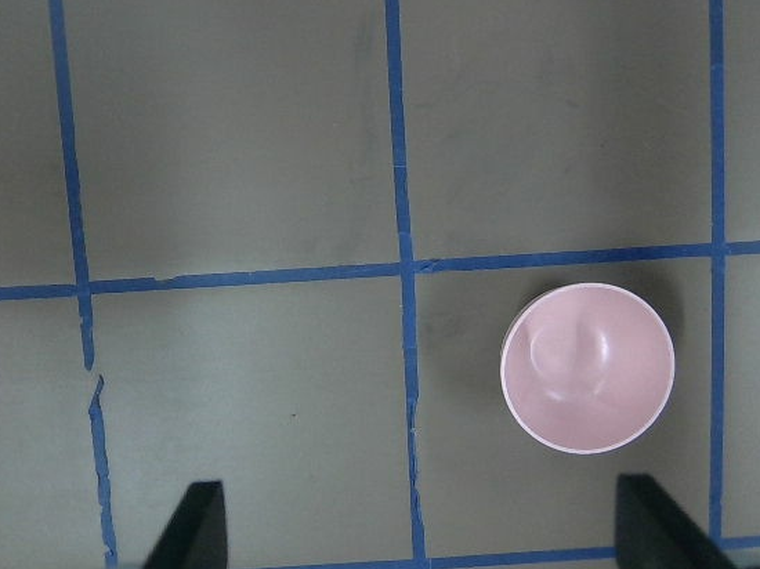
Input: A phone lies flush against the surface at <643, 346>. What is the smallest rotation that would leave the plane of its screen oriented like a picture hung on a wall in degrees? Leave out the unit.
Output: 28
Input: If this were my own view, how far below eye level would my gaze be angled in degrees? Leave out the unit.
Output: 82
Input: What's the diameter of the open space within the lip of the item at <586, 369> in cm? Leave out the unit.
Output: 11
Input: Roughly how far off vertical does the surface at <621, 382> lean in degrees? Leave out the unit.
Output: 34
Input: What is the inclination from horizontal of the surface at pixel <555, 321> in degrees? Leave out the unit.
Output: 6
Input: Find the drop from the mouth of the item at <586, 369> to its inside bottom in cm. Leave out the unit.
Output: 5
